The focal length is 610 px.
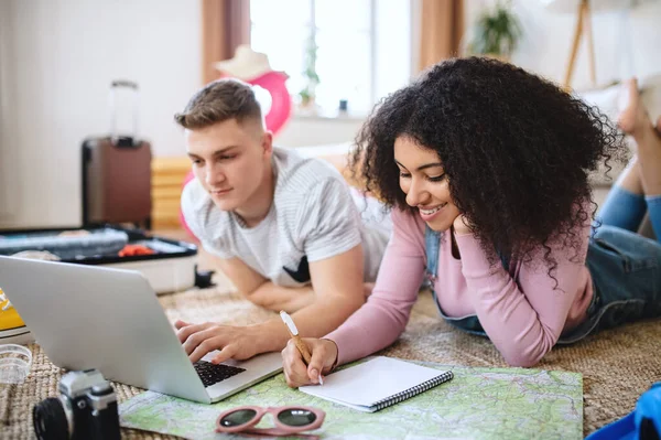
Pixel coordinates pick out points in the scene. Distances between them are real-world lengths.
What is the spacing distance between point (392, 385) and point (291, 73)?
3720 mm

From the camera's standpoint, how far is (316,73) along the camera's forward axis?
14.2 feet

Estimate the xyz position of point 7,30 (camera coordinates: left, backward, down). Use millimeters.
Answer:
(1858, -3496, -1089)

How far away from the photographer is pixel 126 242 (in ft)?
6.30

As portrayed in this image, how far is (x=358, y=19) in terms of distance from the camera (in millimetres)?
4574

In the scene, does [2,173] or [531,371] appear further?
[2,173]

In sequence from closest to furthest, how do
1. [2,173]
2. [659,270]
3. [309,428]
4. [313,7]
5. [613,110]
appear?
[309,428] < [659,270] < [613,110] < [2,173] < [313,7]

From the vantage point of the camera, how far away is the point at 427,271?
4.00 ft

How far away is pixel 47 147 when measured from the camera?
12.1ft

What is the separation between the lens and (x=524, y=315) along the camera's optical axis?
39.2 inches

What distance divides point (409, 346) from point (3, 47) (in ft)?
10.7

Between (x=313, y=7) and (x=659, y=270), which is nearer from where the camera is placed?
(x=659, y=270)

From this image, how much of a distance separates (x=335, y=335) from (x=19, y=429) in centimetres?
48

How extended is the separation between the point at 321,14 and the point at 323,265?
350 cm

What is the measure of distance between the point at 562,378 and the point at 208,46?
3.46 metres

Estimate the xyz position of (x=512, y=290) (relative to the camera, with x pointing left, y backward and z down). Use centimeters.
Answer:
(-30, -100, 12)

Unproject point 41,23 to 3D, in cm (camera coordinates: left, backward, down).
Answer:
(170, -358, -115)

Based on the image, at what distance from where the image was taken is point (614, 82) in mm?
2783

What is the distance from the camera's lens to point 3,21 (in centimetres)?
347

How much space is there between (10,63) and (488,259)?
3443 mm

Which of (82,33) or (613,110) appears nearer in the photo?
(613,110)

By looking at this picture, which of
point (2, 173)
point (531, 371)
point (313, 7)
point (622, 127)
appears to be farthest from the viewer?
point (313, 7)

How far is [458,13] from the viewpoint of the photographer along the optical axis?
14.8ft
